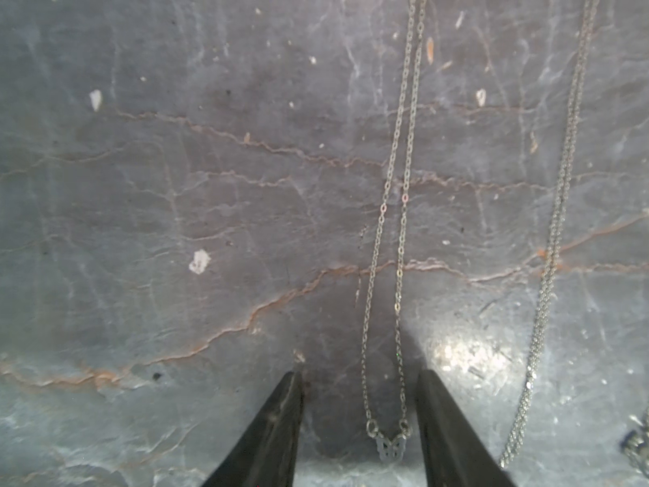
camera depth of the surface at (x=145, y=294) (inches) = 4.0
camera depth of the surface at (x=172, y=175) (inches) = 3.8
camera depth of the surface at (x=599, y=212) (inches) = 3.2
